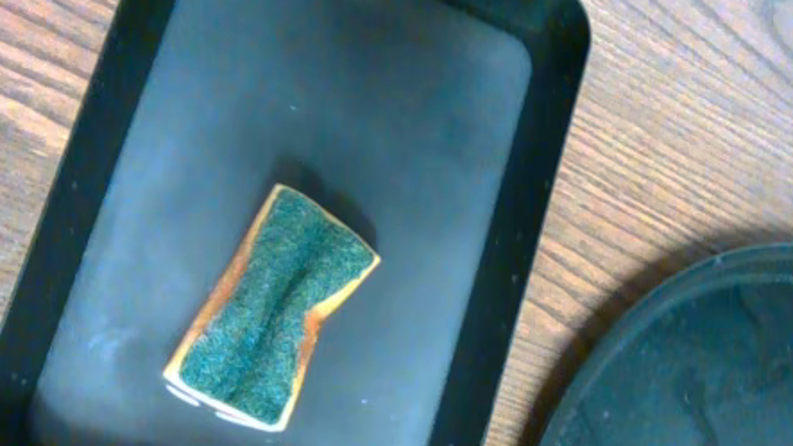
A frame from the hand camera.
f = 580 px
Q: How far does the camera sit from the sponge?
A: 0.237 m
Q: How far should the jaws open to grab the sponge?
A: 0.046 m
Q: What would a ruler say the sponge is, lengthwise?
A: 0.091 m
